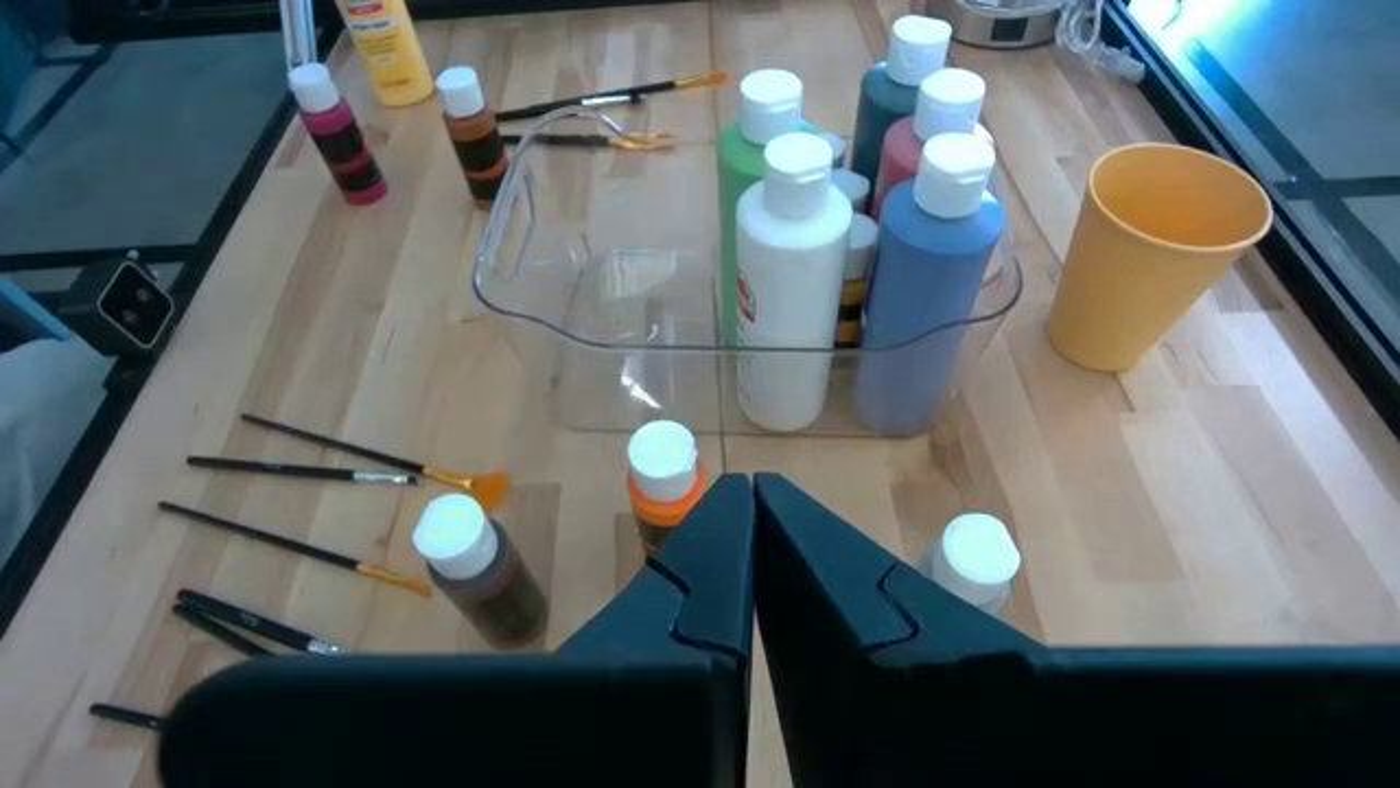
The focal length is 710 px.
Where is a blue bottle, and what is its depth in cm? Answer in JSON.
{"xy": [941, 217], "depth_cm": 28.0}
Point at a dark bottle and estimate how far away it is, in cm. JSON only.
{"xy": [477, 570], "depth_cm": 26.7}
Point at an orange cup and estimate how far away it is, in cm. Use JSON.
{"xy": [1173, 209], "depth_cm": 37.5}
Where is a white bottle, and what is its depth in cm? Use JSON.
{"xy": [795, 209], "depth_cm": 28.0}
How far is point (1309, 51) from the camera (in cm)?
202.7
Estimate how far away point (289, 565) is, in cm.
36.4
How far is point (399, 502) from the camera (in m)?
0.38
